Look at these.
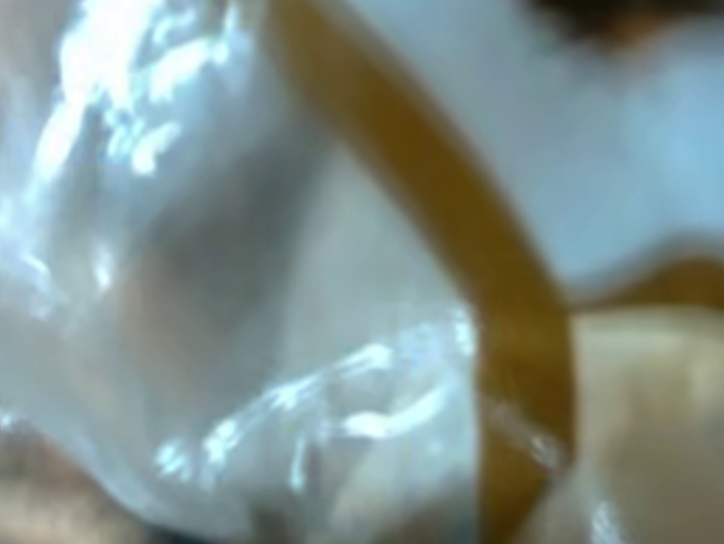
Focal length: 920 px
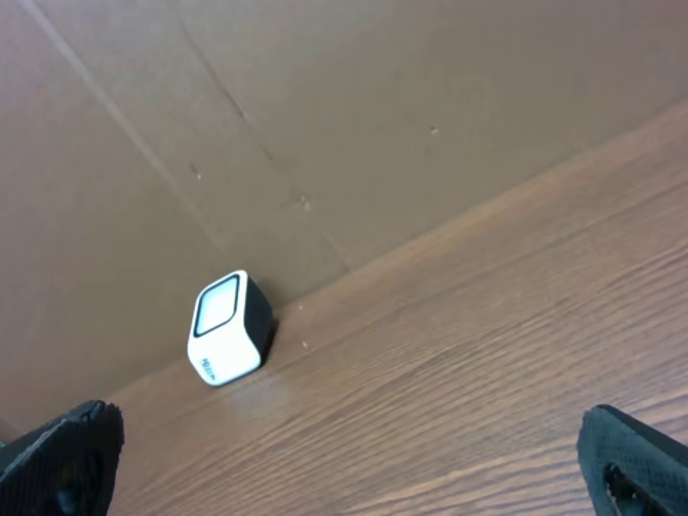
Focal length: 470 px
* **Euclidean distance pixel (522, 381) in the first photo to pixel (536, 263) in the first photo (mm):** 10
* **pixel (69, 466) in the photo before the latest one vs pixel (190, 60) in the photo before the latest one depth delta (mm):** 22
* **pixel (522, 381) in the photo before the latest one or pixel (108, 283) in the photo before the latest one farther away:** pixel (108, 283) in the photo before the latest one
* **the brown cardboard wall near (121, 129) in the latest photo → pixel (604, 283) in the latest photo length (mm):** 586
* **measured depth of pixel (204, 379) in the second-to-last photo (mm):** 97
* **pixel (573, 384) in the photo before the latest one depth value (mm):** 74
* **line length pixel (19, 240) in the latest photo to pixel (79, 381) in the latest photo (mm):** 284
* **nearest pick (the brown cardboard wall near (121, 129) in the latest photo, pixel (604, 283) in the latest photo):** pixel (604, 283) in the latest photo
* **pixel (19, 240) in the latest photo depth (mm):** 714
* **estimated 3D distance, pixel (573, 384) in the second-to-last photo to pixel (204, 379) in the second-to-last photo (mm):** 40
